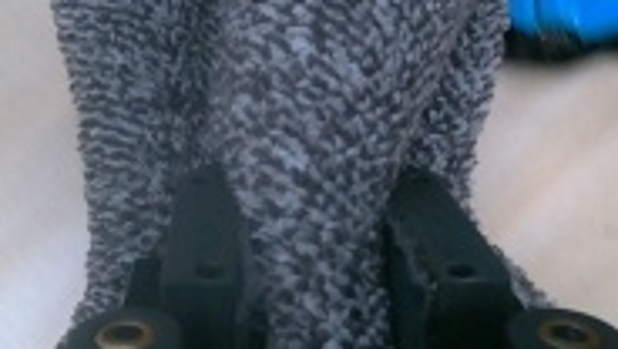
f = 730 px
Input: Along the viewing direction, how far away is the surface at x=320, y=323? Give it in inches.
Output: 3.0 in
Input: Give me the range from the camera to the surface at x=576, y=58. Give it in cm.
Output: 18.3 cm
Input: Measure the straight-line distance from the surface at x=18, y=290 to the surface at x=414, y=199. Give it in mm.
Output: 112 mm
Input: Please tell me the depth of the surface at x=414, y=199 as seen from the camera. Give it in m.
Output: 0.087 m
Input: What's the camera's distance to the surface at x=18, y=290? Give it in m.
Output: 0.162 m
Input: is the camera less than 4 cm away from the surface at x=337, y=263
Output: no
